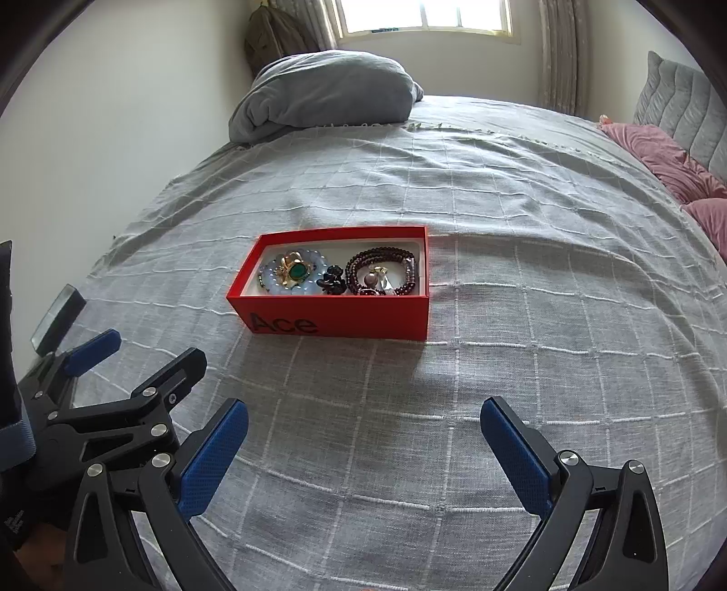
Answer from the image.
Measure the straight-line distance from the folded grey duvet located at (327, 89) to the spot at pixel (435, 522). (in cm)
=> 91.2 cm
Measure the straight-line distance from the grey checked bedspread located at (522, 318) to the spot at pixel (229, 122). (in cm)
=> 100.7 cm
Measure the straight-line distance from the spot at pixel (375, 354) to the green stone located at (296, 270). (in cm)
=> 10.7 cm
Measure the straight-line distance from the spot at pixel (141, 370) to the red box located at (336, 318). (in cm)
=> 27.2 cm
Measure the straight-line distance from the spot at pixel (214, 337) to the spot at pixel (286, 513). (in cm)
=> 19.9 cm
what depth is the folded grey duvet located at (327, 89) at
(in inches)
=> 23.1 in
